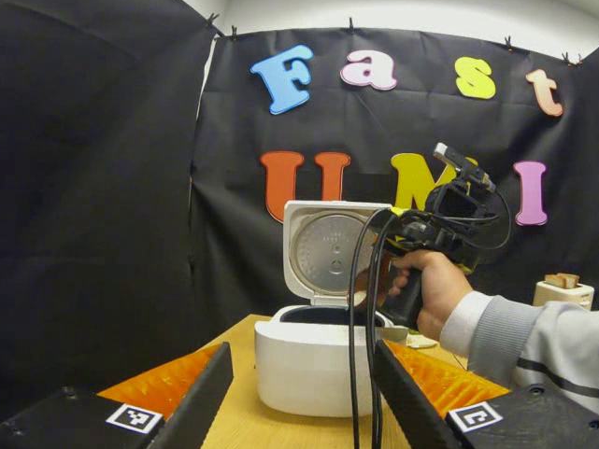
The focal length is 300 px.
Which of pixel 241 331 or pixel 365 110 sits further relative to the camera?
pixel 365 110

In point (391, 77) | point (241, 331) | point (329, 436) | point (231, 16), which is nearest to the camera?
point (329, 436)

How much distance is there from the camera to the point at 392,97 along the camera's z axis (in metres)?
0.975

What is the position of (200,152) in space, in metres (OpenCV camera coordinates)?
(-0.377, -0.305, 1.055)

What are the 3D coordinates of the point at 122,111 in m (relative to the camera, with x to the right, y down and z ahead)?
(-0.534, -0.377, 0.720)

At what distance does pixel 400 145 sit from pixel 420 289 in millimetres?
806

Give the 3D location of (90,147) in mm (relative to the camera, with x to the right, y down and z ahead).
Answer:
(-572, -229, 640)

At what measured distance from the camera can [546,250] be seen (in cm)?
84.7

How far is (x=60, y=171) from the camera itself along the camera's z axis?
0.565 m

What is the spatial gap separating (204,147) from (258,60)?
481 mm

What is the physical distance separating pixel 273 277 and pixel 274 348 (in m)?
0.690

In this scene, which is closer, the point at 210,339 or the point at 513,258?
the point at 513,258

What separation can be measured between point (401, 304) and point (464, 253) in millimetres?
101

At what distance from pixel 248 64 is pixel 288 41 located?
210 millimetres

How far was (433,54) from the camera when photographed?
3.048 feet

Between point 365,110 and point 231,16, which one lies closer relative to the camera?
point 365,110

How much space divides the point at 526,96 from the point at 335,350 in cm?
125.1

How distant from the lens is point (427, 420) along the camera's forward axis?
0.238ft

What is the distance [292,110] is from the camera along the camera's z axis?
1046 mm

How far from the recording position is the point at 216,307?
1072mm

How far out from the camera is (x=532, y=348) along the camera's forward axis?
0.174 m

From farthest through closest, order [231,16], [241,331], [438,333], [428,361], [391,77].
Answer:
1. [231,16]
2. [391,77]
3. [241,331]
4. [438,333]
5. [428,361]

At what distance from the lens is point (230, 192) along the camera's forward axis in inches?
41.52
